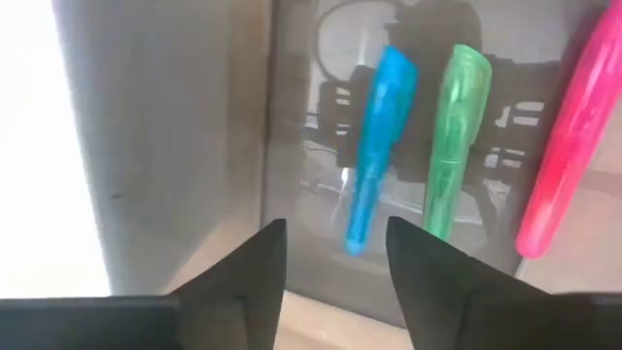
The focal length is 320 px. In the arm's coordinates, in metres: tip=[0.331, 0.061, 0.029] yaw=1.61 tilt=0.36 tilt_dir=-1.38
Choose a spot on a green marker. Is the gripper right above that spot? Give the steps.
Green marker: at (456, 137)
Spot straight below the gripper: (357, 193)
Offset right in the picture: about 0.034 m
Offset up in the picture: about 0.029 m
Picture right, in the arm's axes = (cos(yaw), sin(yaw)) = (cos(1.61), sin(1.61)) = (-0.039, 0.999)
Picture up, in the arm's axes = (-sin(yaw), cos(yaw)) = (-0.999, -0.039)
Move = offset right * picture right + offset up * picture up = 0.034 * (-0.039, 0.999) + 0.029 * (-0.999, -0.039) = (-0.030, 0.033) m
Goal = tip + move = (0.331, 0.061) + (-0.030, 0.033) = (0.301, 0.094) m
Length of the move = sqrt((-0.030)^2 + 0.033^2) = 0.045 m
Lined up (within 0.02 m)? 0.045 >= 0.02, so no
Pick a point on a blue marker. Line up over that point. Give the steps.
Blue marker: at (378, 146)
Spot straight below the gripper: (357, 193)
Offset right in the picture: about 0.007 m
Offset up in the picture: about 0.023 m
Picture right, in the arm's axes = (cos(yaw), sin(yaw)) = (cos(1.61), sin(1.61)) = (-0.039, 0.999)
Picture up, in the arm's axes = (-sin(yaw), cos(yaw)) = (-0.999, -0.039)
Move = offset right * picture right + offset up * picture up = 0.007 * (-0.039, 0.999) + 0.023 * (-0.999, -0.039) = (-0.023, 0.006) m
Goal = tip + move = (0.331, 0.061) + (-0.023, 0.006) = (0.308, 0.067) m
Length of the move = sqrt((-0.023)^2 + 0.006^2) = 0.024 m
Lined up before the move (within 0.02 m)? 0.024 >= 0.02, so no
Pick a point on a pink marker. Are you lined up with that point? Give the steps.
Pink marker: at (569, 146)
Spot straight below the gripper: (357, 193)
Offset right in the picture: about 0.069 m
Offset up in the picture: about 0.029 m
Picture right, in the arm's axes = (cos(yaw), sin(yaw)) = (cos(1.61), sin(1.61)) = (-0.039, 0.999)
Picture up, in the arm's axes = (-sin(yaw), cos(yaw)) = (-0.999, -0.039)
Move = offset right * picture right + offset up * picture up = 0.069 * (-0.039, 0.999) + 0.029 * (-0.999, -0.039) = (-0.032, 0.068) m
Goal = tip + move = (0.331, 0.061) + (-0.032, 0.068) = (0.299, 0.129) m
Length of the move = sqrt((-0.032)^2 + 0.068^2) = 0.075 m
Lined up (within 0.02 m)? 0.075 >= 0.02, so no
